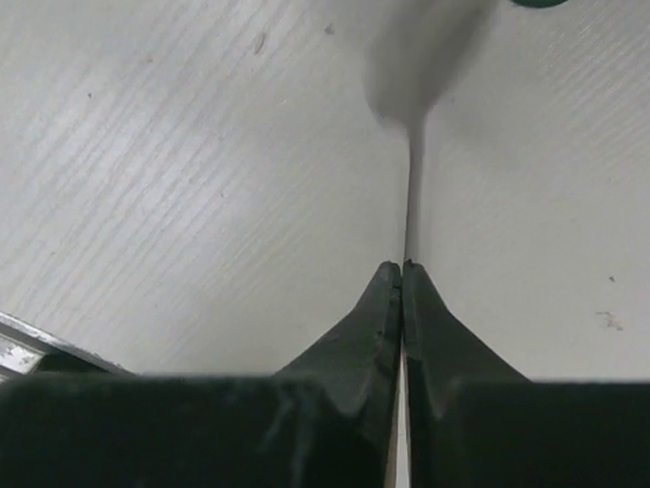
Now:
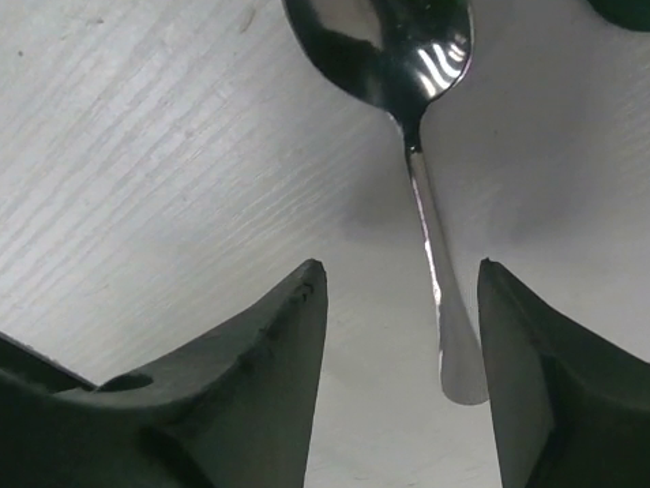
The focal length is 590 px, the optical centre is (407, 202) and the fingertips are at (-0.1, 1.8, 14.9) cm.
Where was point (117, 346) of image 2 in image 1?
[173, 341]
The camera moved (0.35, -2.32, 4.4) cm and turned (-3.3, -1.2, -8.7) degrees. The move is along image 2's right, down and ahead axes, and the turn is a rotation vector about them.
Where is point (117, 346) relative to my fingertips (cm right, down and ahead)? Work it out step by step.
Match in image 1: (173, 341)
Lens distortion: small
Without the rotation = (173, 341) rotated by (3.3, 1.2, 8.7) degrees = (174, 270)
Parallax in y = 270 - 346 = -76 px
Pixels from centre = 270 - 202 = 68 px
Depth = (focal length * move down - pixels from centre * move ahead) / parallax = (590 * (-2.32) - 68 * 4.4) / (-76) = (-1368.8 - 299.2) / (-76) = -1668 / (-76) = 21.9 cm
Right of the camera = (x - centre x) * depth / focal length = (117 - 407) * 21.9 / 590 = -10.8 cm
Down from the camera = (y - centre y) * depth / focal length = (346 - 202) * 21.9 / 590 = 5.3 cm
From the fingertips = (right, down, depth) - fingertips = (-10.8, 5.3, 21.9) - (-0.1, 1.8, 14.9) = (-10.7, 3.5, 7.0) cm
Would the fingertips close on that exact spot? no
